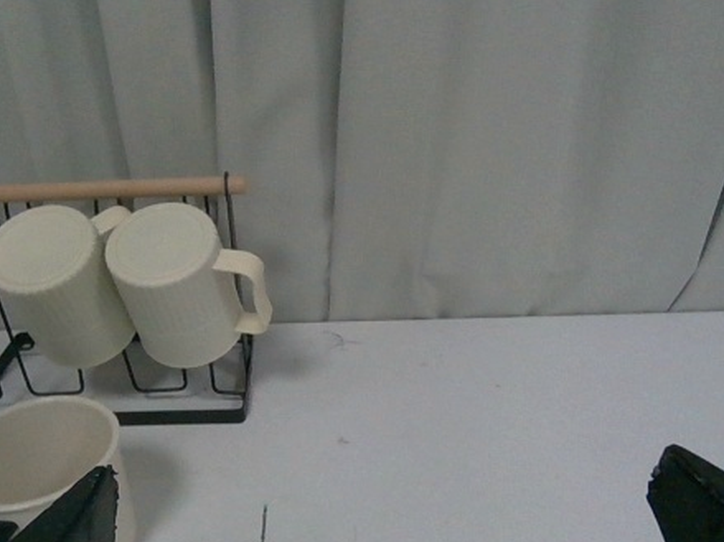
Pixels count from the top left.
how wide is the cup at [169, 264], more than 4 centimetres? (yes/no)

Yes.

